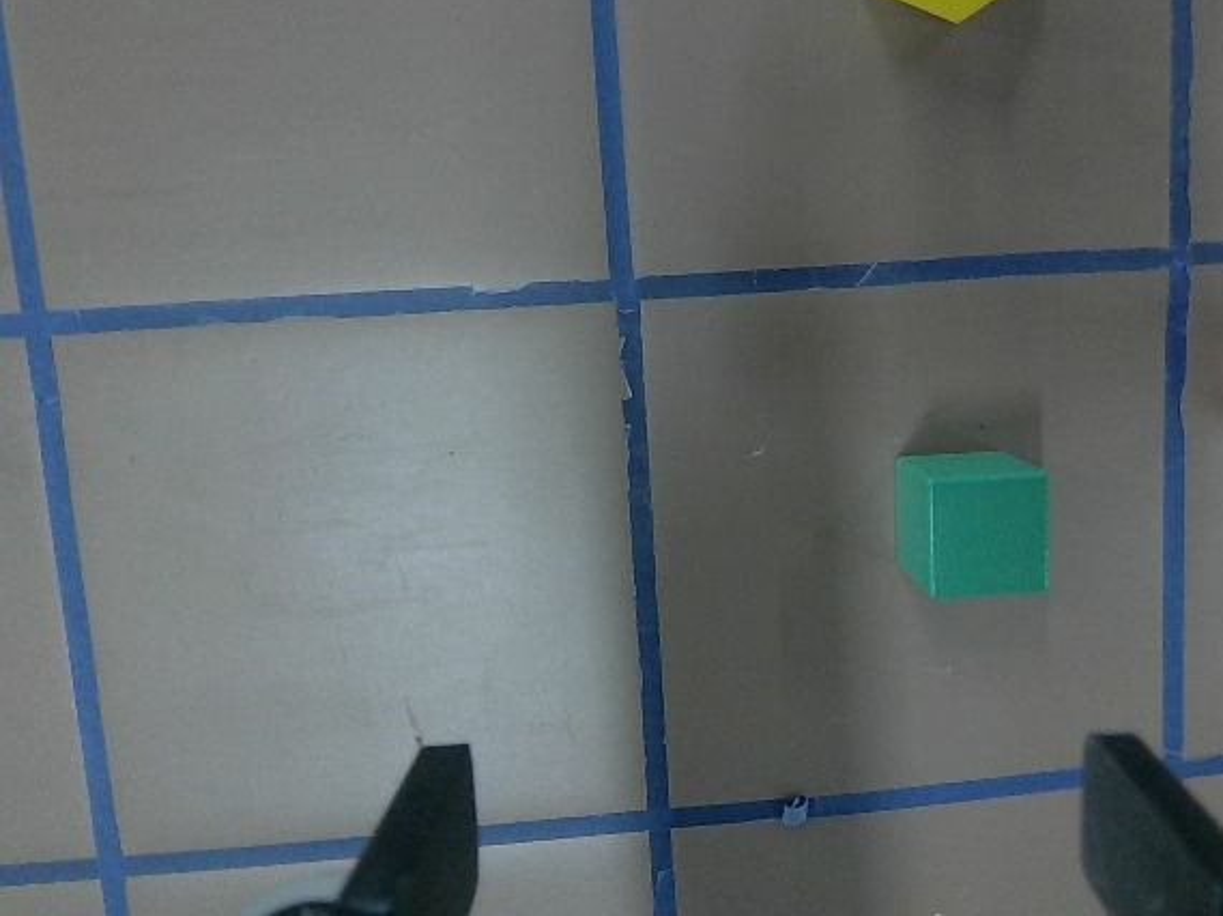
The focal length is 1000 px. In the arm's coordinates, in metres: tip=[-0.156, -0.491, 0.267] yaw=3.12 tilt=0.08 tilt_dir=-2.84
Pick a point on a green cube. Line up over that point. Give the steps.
Green cube: pixel (972, 508)
Going straight down, the gripper lands at: (677, 482)
Offset right in the picture: about 0.113 m
Offset up in the picture: about -0.007 m
Picture right, in the arm's axes = (cos(yaw), sin(yaw)) = (cos(3.12), sin(3.12)) = (-1.000, 0.022)
Picture up, in the arm's axes = (-sin(yaw), cos(yaw)) = (-0.022, -1.000)
Move = offset right * picture right + offset up * picture up = 0.113 * (-1.000, 0.022) + (-0.007) * (-0.022, -1.000) = (-0.113, 0.009) m
New position = tip + move = (-0.156, -0.491) + (-0.113, 0.009) = (-0.269, -0.482) m
Distance to move = sqrt((-0.113)^2 + 0.009^2) = 0.113 m
Already lined up (within 0.02 m)? 0.113 >= 0.02, so no
